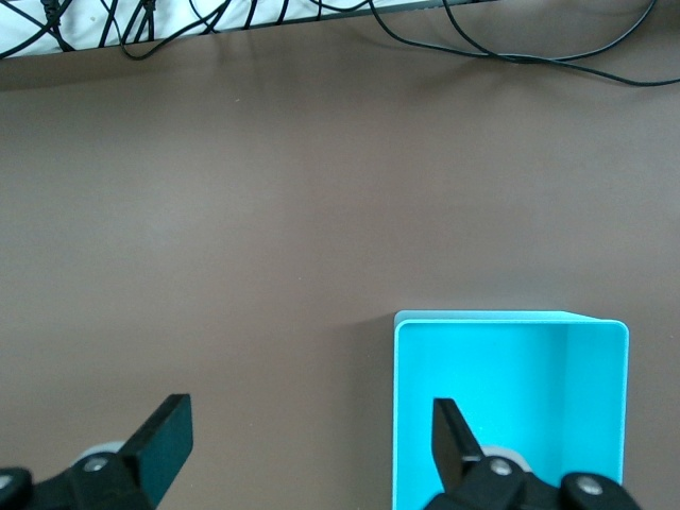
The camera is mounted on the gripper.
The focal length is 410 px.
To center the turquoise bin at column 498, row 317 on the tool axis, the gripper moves 18.7 centimetres right and 4.1 centimetres down.
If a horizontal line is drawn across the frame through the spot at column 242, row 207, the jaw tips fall below it.
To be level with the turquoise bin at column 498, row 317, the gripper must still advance 28.7 centimetres.
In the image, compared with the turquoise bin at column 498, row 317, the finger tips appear lower.
